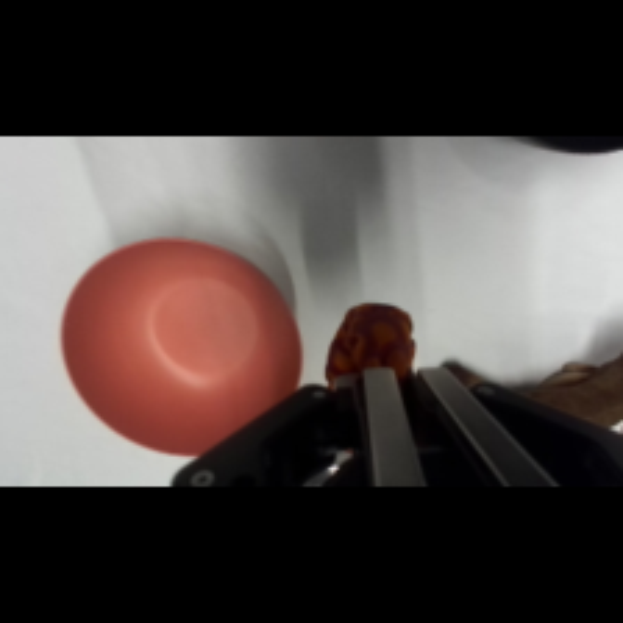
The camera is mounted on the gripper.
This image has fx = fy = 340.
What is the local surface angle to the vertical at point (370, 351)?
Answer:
About 46 deg
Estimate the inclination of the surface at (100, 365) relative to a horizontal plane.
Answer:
About 68 deg
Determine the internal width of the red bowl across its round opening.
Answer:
About 0.157 m
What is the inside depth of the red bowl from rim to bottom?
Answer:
About 0.057 m
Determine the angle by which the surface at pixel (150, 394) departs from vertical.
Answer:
About 29 deg
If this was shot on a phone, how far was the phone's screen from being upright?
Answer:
About 73 deg
